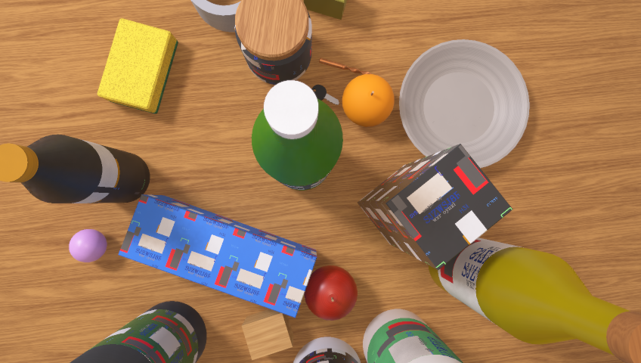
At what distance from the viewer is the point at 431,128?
52.9cm

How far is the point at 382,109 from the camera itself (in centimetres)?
47.9

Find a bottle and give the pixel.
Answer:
(297,149)

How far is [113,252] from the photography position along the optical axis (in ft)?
1.688

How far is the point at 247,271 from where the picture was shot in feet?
1.466

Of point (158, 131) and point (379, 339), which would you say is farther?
point (158, 131)

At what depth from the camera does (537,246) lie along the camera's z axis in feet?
1.735

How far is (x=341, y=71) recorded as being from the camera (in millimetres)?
533

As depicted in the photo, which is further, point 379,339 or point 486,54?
point 486,54

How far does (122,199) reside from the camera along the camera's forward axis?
0.479m

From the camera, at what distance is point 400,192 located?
1.075ft

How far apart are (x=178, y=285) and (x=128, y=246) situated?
0.316ft

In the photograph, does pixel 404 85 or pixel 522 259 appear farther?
pixel 404 85

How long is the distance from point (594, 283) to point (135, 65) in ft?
2.092

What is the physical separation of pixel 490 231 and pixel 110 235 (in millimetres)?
483

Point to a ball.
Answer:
(88, 245)

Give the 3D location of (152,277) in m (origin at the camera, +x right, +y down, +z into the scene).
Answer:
(-0.211, 0.121, 0.514)

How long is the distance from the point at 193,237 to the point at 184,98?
0.619 ft

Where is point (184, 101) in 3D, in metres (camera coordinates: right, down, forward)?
(-0.174, -0.102, 0.526)
